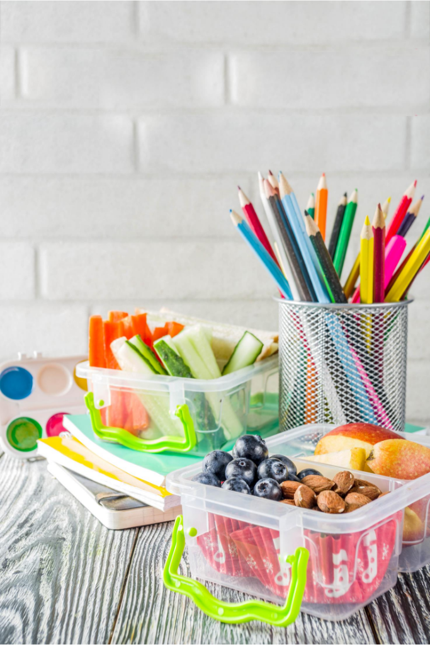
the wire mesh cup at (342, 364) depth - 66.3 cm.
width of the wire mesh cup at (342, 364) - 8.9 cm.
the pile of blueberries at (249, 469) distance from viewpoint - 53.7 cm.
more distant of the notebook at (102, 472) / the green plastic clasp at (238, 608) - The notebook.
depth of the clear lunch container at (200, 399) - 67.2 cm.
